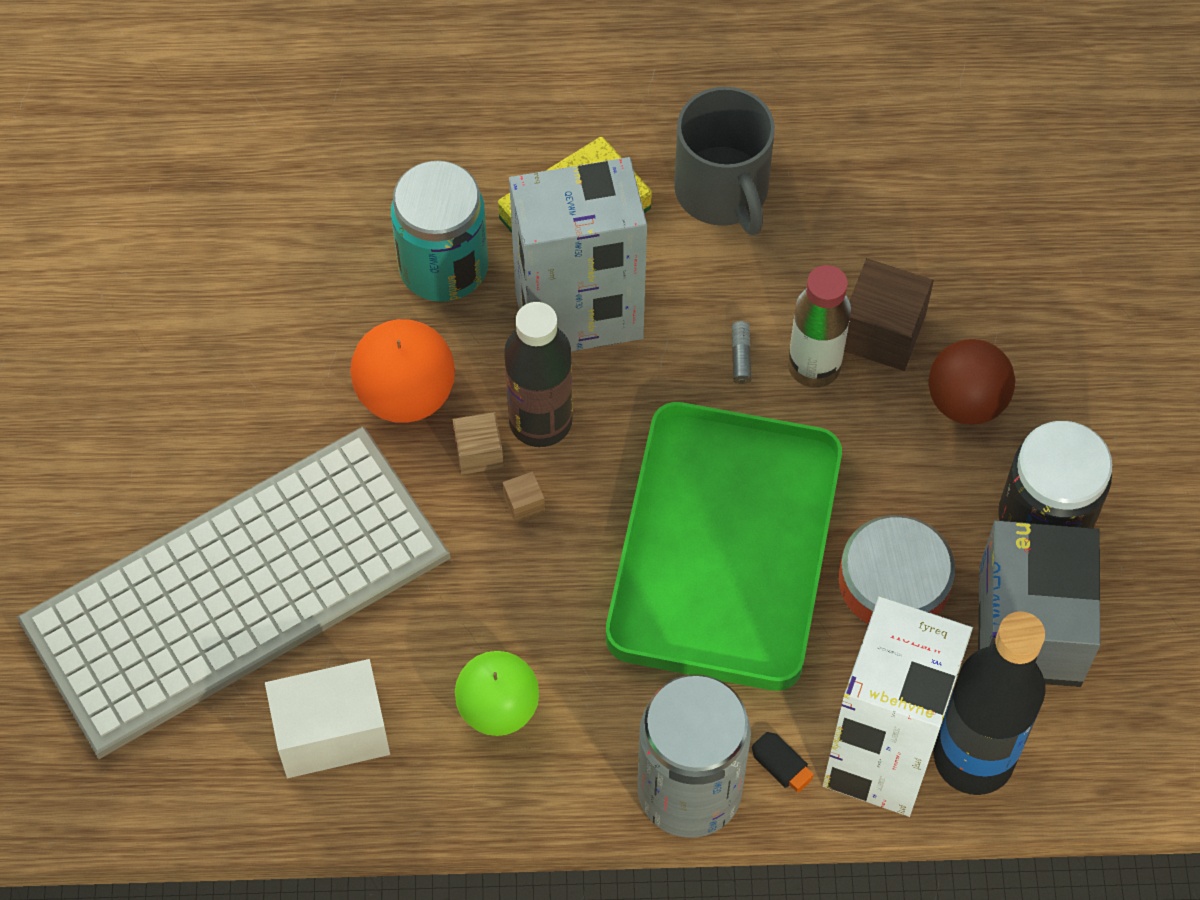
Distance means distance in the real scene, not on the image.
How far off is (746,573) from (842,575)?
0.076 m

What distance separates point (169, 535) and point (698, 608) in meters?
0.406

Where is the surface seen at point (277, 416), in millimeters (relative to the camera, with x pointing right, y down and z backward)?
(-254, -26, -1963)

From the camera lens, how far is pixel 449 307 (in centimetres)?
200.9

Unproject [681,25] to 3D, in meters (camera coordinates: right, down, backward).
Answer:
(0.070, -0.363, -2.138)

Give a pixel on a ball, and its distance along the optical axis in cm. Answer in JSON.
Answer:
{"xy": [971, 381], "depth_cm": 190.7}

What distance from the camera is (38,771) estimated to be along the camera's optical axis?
5.998ft

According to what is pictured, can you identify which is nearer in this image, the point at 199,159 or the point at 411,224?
the point at 411,224

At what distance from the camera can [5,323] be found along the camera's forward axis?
2.002 meters

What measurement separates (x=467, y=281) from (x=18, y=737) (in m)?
0.497

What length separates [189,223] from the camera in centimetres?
204.5

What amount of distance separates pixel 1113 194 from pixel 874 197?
197mm

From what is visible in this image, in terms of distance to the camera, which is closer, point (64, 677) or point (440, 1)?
point (64, 677)

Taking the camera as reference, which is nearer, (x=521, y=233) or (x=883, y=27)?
(x=521, y=233)

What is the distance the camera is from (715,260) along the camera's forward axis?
6.659 ft

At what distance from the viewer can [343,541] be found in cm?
189.8

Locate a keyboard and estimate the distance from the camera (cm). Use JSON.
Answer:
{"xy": [231, 590], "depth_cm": 187.6}

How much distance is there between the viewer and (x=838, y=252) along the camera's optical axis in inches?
80.05

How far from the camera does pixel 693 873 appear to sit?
2.553m
